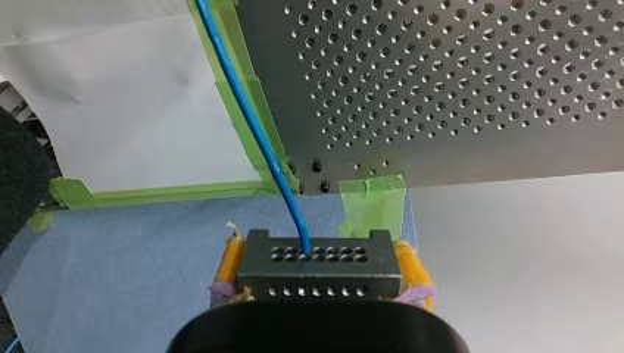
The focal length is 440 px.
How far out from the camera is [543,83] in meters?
0.368

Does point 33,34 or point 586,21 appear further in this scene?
point 33,34

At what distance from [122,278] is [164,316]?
8.8cm

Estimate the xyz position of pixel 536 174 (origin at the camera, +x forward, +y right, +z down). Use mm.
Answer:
(434, 217, -14)

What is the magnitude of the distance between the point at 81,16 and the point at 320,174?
0.893 feet

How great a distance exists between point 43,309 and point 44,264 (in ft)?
0.267

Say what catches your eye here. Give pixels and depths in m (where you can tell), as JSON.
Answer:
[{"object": "table", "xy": [455, 88], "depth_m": 0.385}, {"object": "cable", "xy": [250, 125]}, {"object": "black connector", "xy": [320, 272]}, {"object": "green tape", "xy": [261, 99], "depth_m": 0.424}]

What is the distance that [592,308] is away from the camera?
701 mm

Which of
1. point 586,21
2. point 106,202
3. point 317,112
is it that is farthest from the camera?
point 106,202

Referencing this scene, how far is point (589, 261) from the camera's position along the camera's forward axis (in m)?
0.682

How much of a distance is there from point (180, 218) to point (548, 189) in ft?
1.758

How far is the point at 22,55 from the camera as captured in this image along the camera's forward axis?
0.467 metres

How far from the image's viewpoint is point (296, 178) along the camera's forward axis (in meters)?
0.489

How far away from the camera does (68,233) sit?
66.5 centimetres

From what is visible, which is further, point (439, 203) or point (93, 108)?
point (439, 203)

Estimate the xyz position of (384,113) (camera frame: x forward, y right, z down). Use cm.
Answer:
(41.4, 6.7, -7.0)

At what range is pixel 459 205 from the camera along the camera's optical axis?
26.24 inches

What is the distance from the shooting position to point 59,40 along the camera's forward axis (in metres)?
0.438
